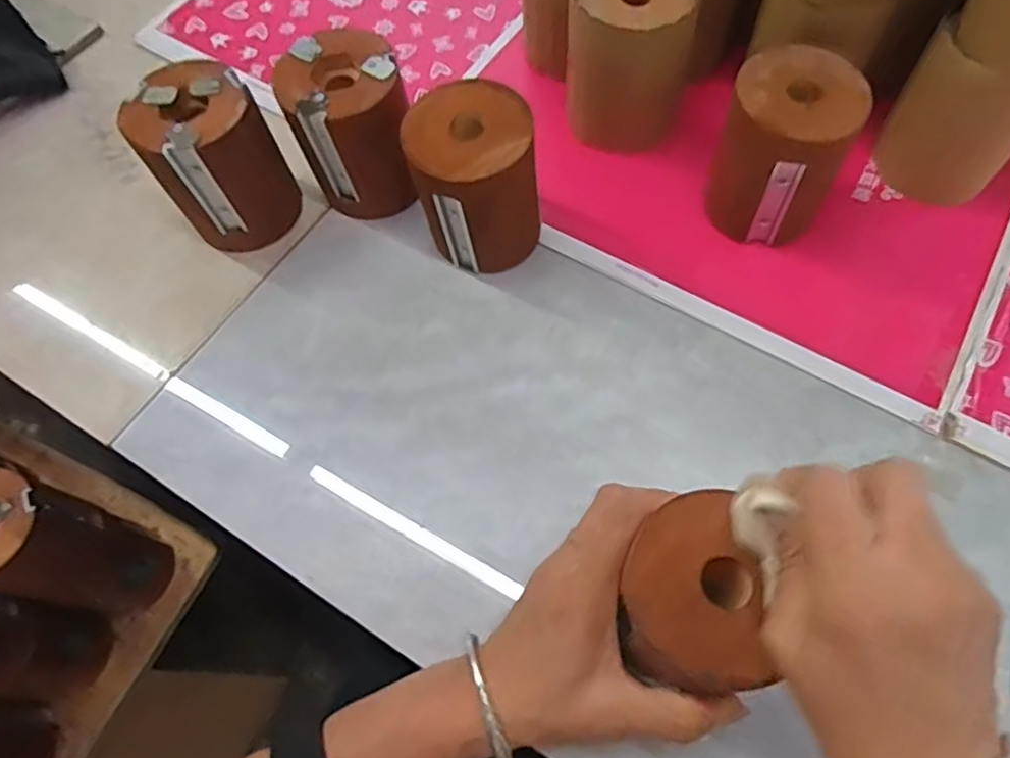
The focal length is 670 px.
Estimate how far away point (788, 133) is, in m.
0.406
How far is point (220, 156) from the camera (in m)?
0.418
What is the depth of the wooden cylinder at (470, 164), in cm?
43.6
